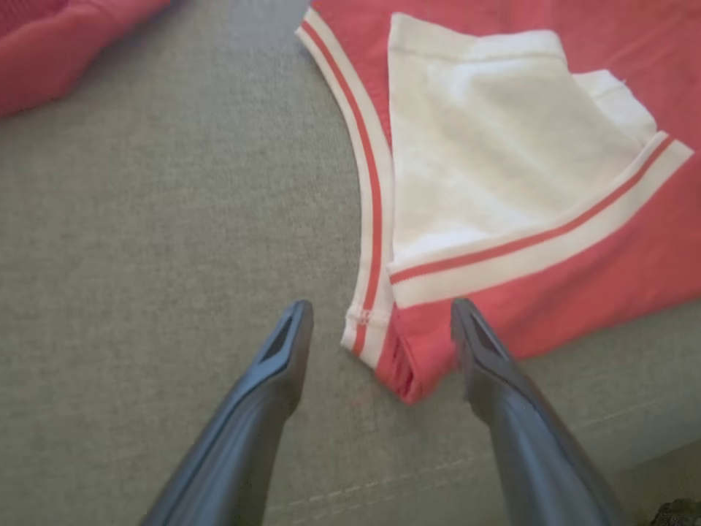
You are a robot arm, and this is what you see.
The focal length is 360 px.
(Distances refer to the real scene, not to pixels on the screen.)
How far do you reckon the point at [487, 294] is from the point at [537, 17]? Roughly is fine. Answer: Around 17 cm.
closer to camera: the point at [487, 294] or the point at [253, 164]? Answer: It's the point at [487, 294].
From where this photo was taken, how far away is the point at [12, 426]? Roughly is fine. Answer: 11 cm from the camera.
If you measured from the camera, would the point at [442, 315] or the point at [537, 17] be closer? Answer: the point at [442, 315]
distance from the point at [442, 315] to the point at [437, 74]? Roughly is fine. Answer: My estimate is 11 cm.
Give the depth of the point at [309, 119] relative to the camera. Roughly is fine. Answer: 15 cm or so.
I need the actual distance from the point at [12, 426] to the point at [253, 164], not the on-screen one. Roughly is fine. Answer: Around 11 cm.
Report the depth value at the point at [437, 74]. Roughly is fine. Answer: It's roughly 16 cm from the lens.
